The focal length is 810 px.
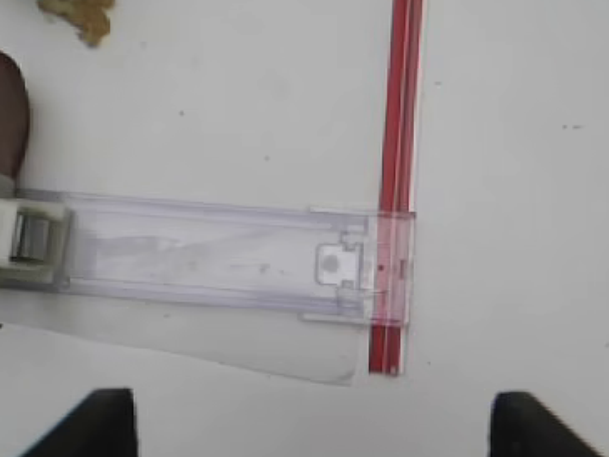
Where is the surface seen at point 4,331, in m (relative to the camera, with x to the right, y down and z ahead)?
(-0.101, 0.034, 0.276)

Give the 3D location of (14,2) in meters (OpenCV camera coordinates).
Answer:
(-0.101, -0.079, 0.287)

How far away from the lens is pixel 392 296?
0.272 meters

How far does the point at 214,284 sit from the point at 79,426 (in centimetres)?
17.1

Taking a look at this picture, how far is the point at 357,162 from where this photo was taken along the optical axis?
27.8cm

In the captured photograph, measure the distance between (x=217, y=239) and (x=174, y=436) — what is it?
0.067 metres

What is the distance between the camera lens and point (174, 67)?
28.3cm

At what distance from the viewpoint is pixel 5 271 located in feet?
0.863

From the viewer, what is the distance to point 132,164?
28.0 centimetres

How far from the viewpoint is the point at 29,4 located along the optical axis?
0.941 ft

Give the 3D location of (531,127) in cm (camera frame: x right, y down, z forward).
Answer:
(7.7, -3.4, 27.8)

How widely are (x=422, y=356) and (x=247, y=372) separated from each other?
59 mm

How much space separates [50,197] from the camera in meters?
0.277

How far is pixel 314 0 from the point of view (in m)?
0.284

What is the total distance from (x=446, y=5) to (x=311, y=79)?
5.3 centimetres

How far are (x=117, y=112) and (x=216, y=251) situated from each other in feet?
0.194

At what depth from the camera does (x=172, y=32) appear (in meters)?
0.284

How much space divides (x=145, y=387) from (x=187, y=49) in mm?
116
